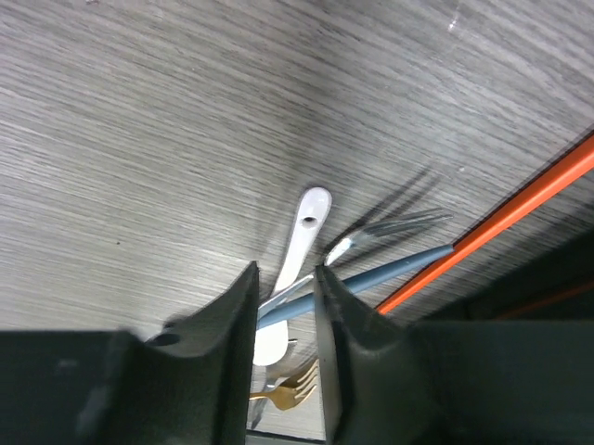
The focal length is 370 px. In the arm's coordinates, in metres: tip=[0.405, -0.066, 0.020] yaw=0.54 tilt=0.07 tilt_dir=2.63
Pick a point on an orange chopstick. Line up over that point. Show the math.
Orange chopstick: at (520, 205)
Where the gripper would land: (289, 264)
Error right in the image ≈ 0.077 m
Error up in the image ≈ 0.039 m
Image right, in the arm's axes = (cos(yaw), sin(yaw)) = (cos(0.54), sin(0.54)) = (0.858, 0.514)
Image up, in the arm's axes = (-sin(yaw), cos(yaw)) = (-0.514, 0.858)
Move = error right × image right + error up × image up = 0.077 × (0.858, 0.514) + 0.039 × (-0.514, 0.858) = (0.046, 0.073) m
Target = tip + move = (0.405, -0.066) + (0.046, 0.073) = (0.451, 0.007) m
Distance to move = √(0.046² + 0.073²) = 0.086 m
Lined up to begin with (within 0.02 m)? 0.086 ≥ 0.02, so no
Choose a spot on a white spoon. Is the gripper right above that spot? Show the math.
White spoon: at (306, 232)
Where the gripper would land: (289, 264)
Error right in the image ≈ 0.007 m
Error up in the image ≈ 0.021 m
Image right, in the arm's axes = (cos(yaw), sin(yaw)) = (cos(0.54), sin(0.54)) = (0.858, 0.514)
Image up, in the arm's axes = (-sin(yaw), cos(yaw)) = (-0.514, 0.858)
Move = error right × image right + error up × image up = 0.007 × (0.858, 0.514) + 0.021 × (-0.514, 0.858) = (-0.005, 0.022) m
Target = tip + move = (0.405, -0.066) + (-0.005, 0.022) = (0.400, -0.044) m
Distance to move = √((-0.005)² + 0.022²) = 0.023 m
Lined up (within 0.02 m)? 0.023 ≥ 0.02, so no
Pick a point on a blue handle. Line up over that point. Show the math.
Blue handle: at (395, 269)
Where the gripper would land: (289, 264)
Error right in the image ≈ 0.043 m
Error up in the image ≈ 0.001 m
Image right, in the arm's axes = (cos(yaw), sin(yaw)) = (cos(0.54), sin(0.54)) = (0.858, 0.514)
Image up, in the arm's axes = (-sin(yaw), cos(yaw)) = (-0.514, 0.858)
Move = error right × image right + error up × image up = 0.043 × (0.858, 0.514) + 0.001 × (-0.514, 0.858) = (0.036, 0.023) m
Target = tip + move = (0.405, -0.066) + (0.036, 0.023) = (0.441, -0.043) m
Distance to move = √(0.036² + 0.023²) = 0.043 m
Lined up to begin with (within 0.02 m)? 0.043 ≥ 0.02, so no
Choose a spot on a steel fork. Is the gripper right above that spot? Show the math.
Steel fork: at (390, 226)
Where the gripper would land: (289, 264)
Error right in the image ≈ 0.038 m
Error up in the image ≈ 0.022 m
Image right, in the arm's axes = (cos(yaw), sin(yaw)) = (cos(0.54), sin(0.54)) = (0.858, 0.514)
Image up, in the arm's axes = (-sin(yaw), cos(yaw)) = (-0.514, 0.858)
Move = error right × image right + error up × image up = 0.038 × (0.858, 0.514) + 0.022 × (-0.514, 0.858) = (0.021, 0.038) m
Target = tip + move = (0.405, -0.066) + (0.021, 0.038) = (0.426, -0.028) m
Distance to move = √(0.021² + 0.038²) = 0.043 m
Lined up (within 0.02 m)? 0.043 ≥ 0.02, so no
